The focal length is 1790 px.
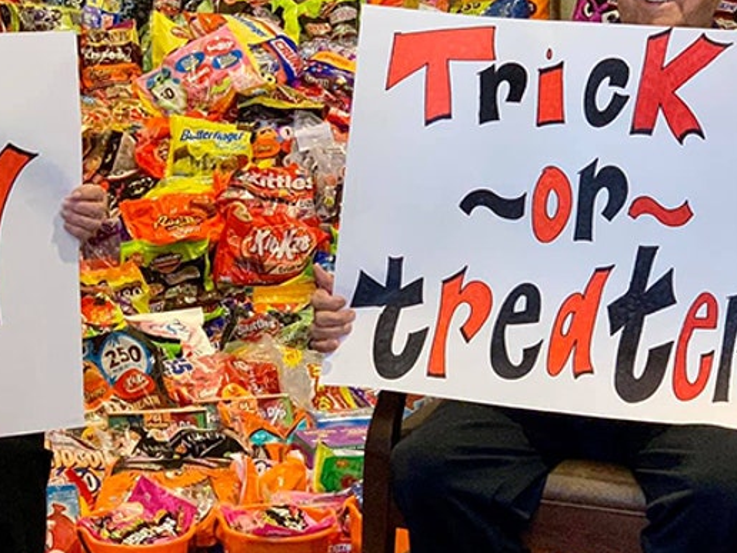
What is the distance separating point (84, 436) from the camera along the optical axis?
2.78 meters

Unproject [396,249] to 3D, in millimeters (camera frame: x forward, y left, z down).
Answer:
(2007, -31, -30)

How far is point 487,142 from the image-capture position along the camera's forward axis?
1993 mm

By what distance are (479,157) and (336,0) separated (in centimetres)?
179

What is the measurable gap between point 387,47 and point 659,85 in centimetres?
30

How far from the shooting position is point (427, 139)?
1995 millimetres

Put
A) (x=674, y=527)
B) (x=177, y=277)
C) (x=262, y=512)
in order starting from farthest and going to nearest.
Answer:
1. (x=177, y=277)
2. (x=262, y=512)
3. (x=674, y=527)

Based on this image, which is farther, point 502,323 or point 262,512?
point 262,512

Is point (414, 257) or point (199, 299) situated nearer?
point (414, 257)

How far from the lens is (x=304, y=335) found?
3061 mm

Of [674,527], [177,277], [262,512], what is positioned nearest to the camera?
[674,527]

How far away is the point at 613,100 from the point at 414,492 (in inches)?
19.1

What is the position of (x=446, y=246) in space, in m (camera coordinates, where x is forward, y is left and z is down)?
(2.00, -0.09, -0.03)

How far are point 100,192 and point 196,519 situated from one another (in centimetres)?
74

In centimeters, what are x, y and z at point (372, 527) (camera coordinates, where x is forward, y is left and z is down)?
(209, 0, 29)

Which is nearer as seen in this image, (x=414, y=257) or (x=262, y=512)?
(x=414, y=257)

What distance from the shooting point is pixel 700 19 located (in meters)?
2.18

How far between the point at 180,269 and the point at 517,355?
1303mm

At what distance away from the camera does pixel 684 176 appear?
1.97 meters

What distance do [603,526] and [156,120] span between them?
1636mm

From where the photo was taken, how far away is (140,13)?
3.75 m

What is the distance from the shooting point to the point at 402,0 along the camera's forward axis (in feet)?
12.6

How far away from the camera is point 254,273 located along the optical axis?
10.5 ft
